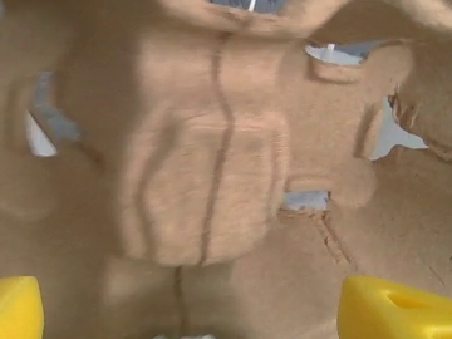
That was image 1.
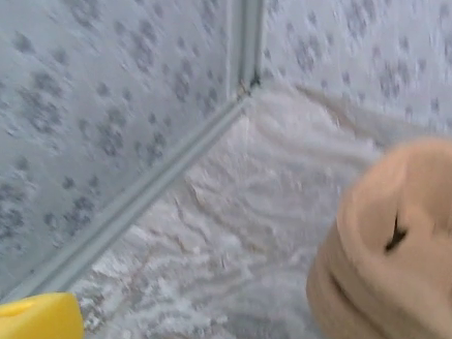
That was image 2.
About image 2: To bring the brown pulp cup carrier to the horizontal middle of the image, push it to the left.
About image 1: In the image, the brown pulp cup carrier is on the left.
